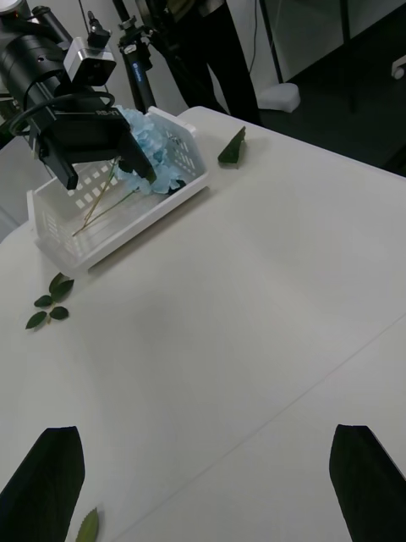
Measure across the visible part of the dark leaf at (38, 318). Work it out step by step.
Physical size ≈ 4.7 cm
Opposite edges: (26, 328), (46, 312)
Apparent size = √((46 − 26)² + (328 − 312)²) = 26 px
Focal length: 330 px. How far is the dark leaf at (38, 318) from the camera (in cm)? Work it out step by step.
Depth = focal length × physical size ÷ apparent size = 330 × 4.7 ÷ 26 = 59.7 cm
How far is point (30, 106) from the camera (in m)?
0.384
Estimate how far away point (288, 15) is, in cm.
215.7
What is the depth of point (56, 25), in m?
0.434
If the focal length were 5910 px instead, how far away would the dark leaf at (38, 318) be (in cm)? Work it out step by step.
Depth = focal length × physical size ÷ apparent size = 5910 × 4.7 ÷ 26 = 1068.3 cm
